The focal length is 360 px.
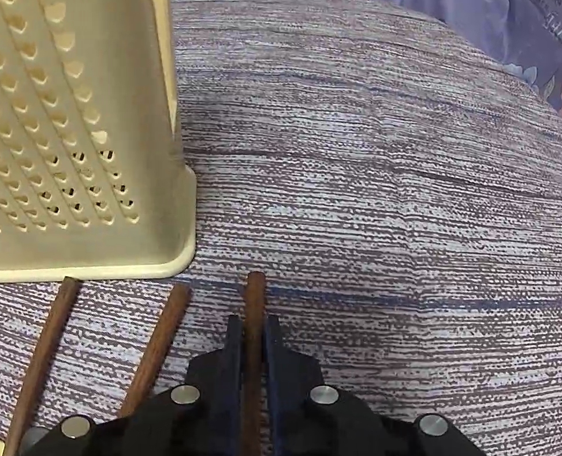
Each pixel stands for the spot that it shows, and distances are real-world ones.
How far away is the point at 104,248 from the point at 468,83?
11.60 inches

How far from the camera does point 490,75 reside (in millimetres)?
273

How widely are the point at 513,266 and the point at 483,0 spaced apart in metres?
0.666

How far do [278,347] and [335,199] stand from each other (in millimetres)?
88

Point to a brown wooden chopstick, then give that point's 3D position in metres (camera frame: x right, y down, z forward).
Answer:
(253, 297), at (-0.010, 0.026, 0.129)

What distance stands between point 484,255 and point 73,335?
0.617 ft

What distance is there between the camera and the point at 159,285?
13.6cm

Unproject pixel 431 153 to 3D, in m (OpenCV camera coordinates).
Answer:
(0.090, -0.044, 0.194)

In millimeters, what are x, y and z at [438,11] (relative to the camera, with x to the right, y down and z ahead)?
(287, -383, 502)

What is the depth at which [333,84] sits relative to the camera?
22.9 cm

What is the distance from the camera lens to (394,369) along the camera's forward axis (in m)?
0.123

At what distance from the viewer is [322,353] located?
126mm

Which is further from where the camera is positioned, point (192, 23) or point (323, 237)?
point (192, 23)

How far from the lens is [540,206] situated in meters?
0.178

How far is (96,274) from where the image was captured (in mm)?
131

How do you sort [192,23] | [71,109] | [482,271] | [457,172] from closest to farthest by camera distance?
[71,109] → [482,271] → [457,172] → [192,23]

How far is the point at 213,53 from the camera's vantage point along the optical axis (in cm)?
24.8
